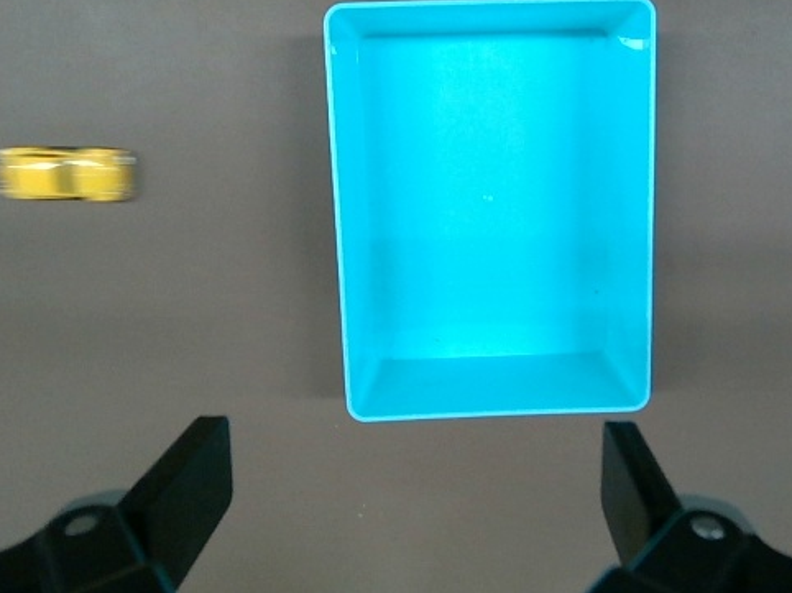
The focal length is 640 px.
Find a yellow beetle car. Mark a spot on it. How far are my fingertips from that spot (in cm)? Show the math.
Where the fingertips would meet: pixel (422, 436), depth ≈ 16.4 cm
Yellow beetle car: pixel (23, 173), depth ≈ 55.4 cm
Forward = object depth − fingertip depth = 55.4 − 16.4 = 39.0 cm
Right of the fingertips ≈ -37.7 cm
Down from the fingertips ≈ -8.7 cm
Distance = √(forward² + right² + down²) = √(39.0² + (-37.7)² + (-8.7)²) = 54.9 cm
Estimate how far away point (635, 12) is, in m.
0.461
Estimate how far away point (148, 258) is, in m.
0.570
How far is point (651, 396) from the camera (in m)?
0.598
